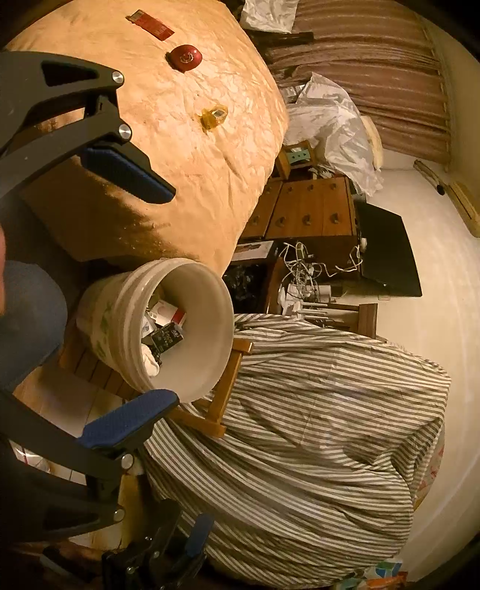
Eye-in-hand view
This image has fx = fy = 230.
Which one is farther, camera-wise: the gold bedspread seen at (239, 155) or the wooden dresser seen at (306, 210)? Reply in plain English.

the wooden dresser

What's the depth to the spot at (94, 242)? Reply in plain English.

I'd say 35.1 cm.

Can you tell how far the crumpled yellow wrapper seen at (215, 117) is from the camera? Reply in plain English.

I'd say 38.7 cm.

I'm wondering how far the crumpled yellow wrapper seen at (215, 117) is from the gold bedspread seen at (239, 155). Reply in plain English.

They're about 15.8 cm apart.

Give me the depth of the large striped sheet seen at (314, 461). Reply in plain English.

Approximately 60.1 cm.

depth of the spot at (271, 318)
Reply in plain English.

About 99.6 cm.

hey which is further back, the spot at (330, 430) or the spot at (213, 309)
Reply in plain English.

The spot at (330, 430), by depth.

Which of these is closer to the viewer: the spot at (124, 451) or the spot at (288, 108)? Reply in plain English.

The spot at (124, 451) is nearer.

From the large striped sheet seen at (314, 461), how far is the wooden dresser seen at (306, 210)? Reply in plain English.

Somewhere around 149.5 cm.

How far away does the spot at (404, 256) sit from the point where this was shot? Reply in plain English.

I'd estimate 134.5 cm.

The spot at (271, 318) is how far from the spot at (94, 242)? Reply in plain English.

Straight line: 79.1 cm.

